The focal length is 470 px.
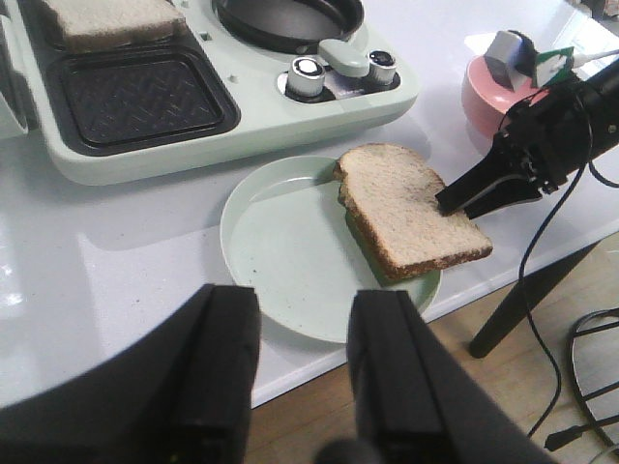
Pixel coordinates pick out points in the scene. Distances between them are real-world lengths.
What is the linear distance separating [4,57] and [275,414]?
3.135ft

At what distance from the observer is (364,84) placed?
18.42 inches

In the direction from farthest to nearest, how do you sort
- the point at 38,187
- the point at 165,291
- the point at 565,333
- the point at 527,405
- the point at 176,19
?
the point at 565,333, the point at 527,405, the point at 176,19, the point at 38,187, the point at 165,291

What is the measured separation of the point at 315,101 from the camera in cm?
43.4

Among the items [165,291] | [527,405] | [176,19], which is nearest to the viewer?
[165,291]

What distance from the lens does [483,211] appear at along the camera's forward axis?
0.426 metres

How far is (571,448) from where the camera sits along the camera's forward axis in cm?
118.1

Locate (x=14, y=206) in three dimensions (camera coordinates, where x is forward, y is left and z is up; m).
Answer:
(0.373, 0.230, 0.003)

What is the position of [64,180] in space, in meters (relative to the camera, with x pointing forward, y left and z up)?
(0.397, 0.205, 0.025)

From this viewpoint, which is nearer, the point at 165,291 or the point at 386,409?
the point at 386,409

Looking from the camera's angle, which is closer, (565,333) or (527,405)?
(527,405)

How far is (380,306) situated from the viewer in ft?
0.348

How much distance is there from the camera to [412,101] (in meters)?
0.482

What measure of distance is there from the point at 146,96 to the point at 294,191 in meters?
0.151

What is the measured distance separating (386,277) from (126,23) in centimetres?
31.8

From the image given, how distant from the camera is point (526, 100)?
392 mm

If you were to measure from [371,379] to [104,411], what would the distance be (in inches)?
1.72

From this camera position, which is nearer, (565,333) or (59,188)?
(59,188)

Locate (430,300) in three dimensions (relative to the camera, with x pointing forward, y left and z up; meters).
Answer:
(0.372, -0.094, -0.070)

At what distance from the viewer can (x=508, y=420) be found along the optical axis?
72mm

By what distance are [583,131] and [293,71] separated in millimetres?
238

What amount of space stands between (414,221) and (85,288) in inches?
10.27

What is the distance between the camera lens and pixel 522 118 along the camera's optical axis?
368 millimetres
